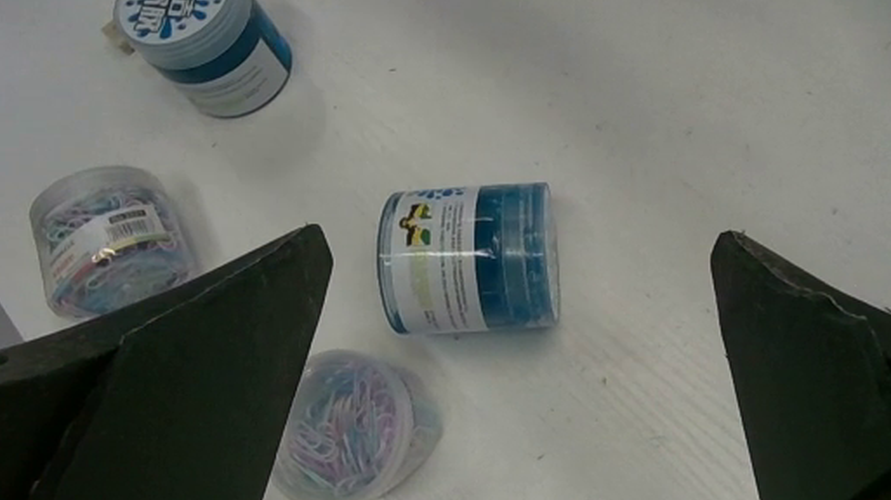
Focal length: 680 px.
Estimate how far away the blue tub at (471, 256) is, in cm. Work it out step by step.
Physical span: about 6.1 cm
Edge pixels: (462, 188), (471, 332)
Apparent span = sqrt((471 - 462)^2 + (332 - 188)^2) = 144 px
Distance = focal length * physical span / apparent span = 680 * 6.1 / 144 = 28.8 cm
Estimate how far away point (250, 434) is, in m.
0.112
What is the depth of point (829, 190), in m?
0.339
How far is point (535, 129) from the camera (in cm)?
37.1
